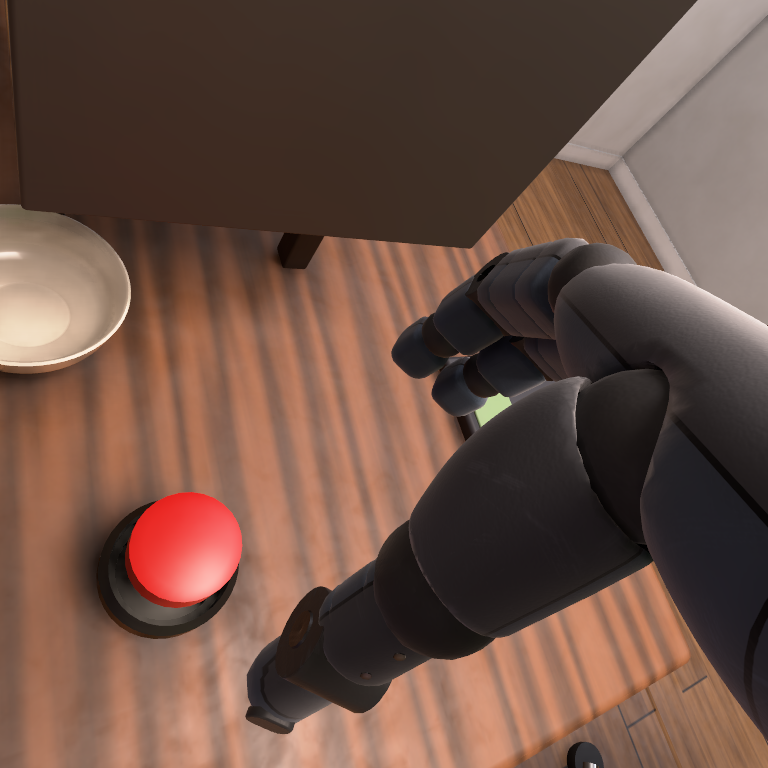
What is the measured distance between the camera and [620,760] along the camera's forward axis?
1399 mm

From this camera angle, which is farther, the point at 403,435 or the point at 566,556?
the point at 403,435

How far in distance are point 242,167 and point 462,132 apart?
139mm

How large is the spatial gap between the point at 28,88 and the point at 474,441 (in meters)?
0.279

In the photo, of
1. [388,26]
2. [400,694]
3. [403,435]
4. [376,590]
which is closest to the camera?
[376,590]

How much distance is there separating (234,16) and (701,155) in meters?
2.904

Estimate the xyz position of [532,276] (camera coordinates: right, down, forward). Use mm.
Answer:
(32, -23, 120)

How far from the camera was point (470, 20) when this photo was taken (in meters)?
0.283

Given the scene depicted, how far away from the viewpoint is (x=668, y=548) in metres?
0.058

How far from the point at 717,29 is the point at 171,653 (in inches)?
115.57

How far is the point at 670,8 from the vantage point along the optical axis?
313mm

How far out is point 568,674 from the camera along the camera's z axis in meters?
0.561

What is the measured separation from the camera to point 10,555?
394 mm

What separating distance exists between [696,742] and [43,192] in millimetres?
1947

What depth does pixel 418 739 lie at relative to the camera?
1.528ft

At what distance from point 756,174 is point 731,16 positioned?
0.631 m

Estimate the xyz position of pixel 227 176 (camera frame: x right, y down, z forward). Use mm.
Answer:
(-93, -123, 330)

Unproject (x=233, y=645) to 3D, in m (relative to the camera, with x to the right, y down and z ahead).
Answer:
(-0.117, 0.203, 0.434)

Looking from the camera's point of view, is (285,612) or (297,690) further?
(285,612)

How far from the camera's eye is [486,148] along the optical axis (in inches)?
14.71

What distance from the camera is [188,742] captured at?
393 millimetres

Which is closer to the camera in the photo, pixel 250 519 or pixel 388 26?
pixel 388 26

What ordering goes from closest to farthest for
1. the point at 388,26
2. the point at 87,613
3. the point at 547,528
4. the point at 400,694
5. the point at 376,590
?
the point at 547,528 → the point at 376,590 → the point at 388,26 → the point at 87,613 → the point at 400,694
